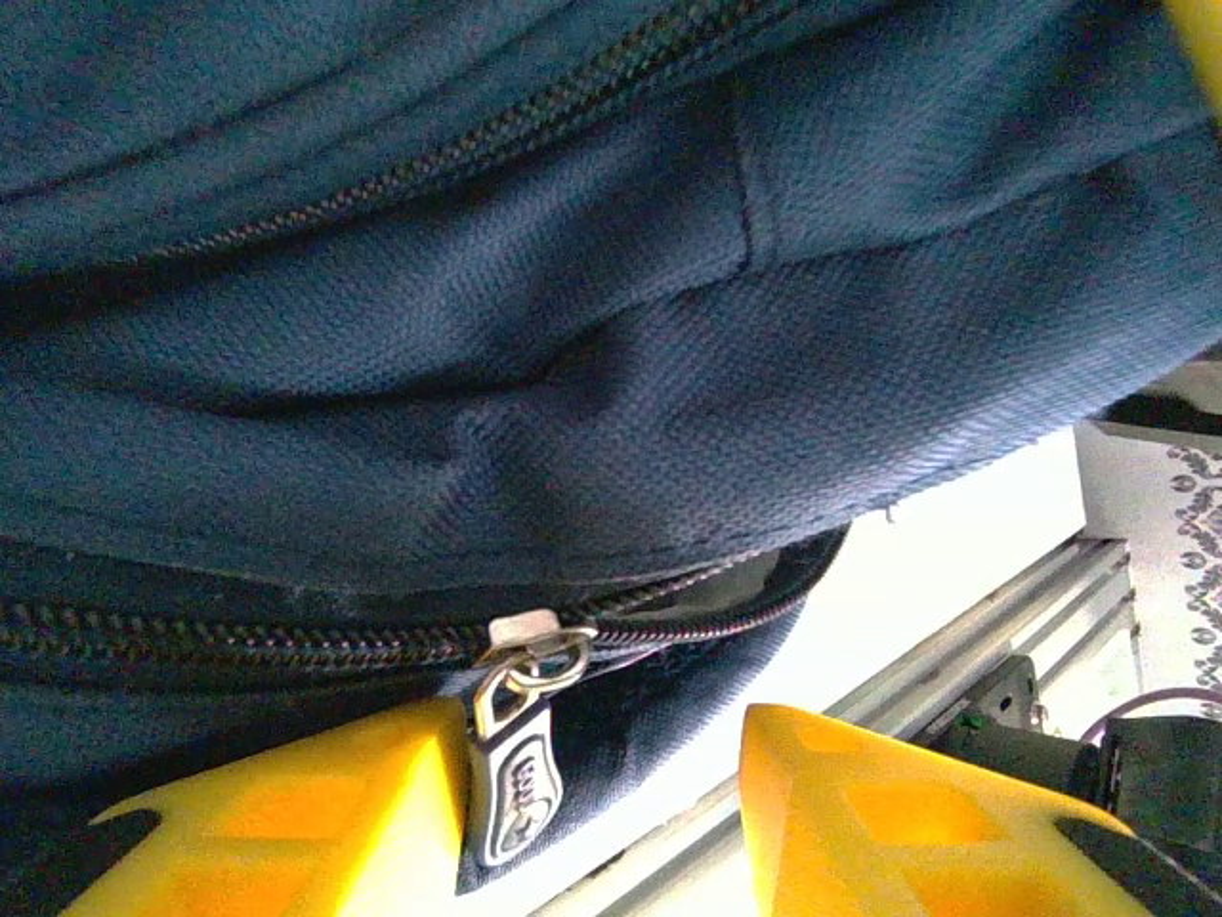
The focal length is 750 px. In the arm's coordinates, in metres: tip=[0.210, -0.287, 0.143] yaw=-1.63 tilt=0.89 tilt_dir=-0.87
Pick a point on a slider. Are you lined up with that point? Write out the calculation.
Slider: pixel (531, 660)
Spot straight below the gripper: (267, 639)
Offset right in the picture ≈ -0.013 m (measured in the arm's xy plane; from this camera angle, the point appears right of the landing spot)
Offset up in the picture ≈ 0.011 m (measured in the arm's xy plane; from this camera angle, the point appears below the landing spot)
Picture right, in the arm's axes = (cos(yaw), sin(yaw)) = (cos(-1.63), sin(-1.63)) = (-0.059, -0.998)
Picture up, in the arm's axes = (-sin(yaw), cos(yaw)) = (0.998, -0.059)
Move = offset right * picture right + offset up * picture up = -0.013 * (-0.059, -0.998) + 0.011 * (0.998, -0.059) = (0.012, 0.012) m
New position = tip + move = (0.210, -0.287) + (0.012, 0.012) = (0.222, -0.275) m
Distance to move = sqrt(0.012^2 + 0.012^2) = 0.017 m
Lined up (within 0.02 m)? 0.017 < 0.02, so yes
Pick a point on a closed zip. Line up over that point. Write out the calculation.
Closed zip: pixel (230, 640)
Spot straight below the gripper: (267, 639)
Offset right in the picture ≈ -0.043 m
Offset up in the picture ≈ 0.014 m
Picture right, in the arm's axes = (cos(yaw), sin(yaw)) = (cos(-1.63), sin(-1.63)) = (-0.059, -0.998)
Picture up, in the arm's axes = (-sin(yaw), cos(yaw)) = (0.998, -0.059)
Move = offset right * picture right + offset up * picture up = -0.043 * (-0.059, -0.998) + 0.014 * (0.998, -0.059) = (0.017, 0.042) m
New position = tip + move = (0.210, -0.287) + (0.017, 0.042) = (0.227, -0.245) m
Distance to move = sqrt(0.017^2 + 0.042^2) = 0.045 m
Lined up to begin with (within 0.02 m)? 0.045 >= 0.02, so no
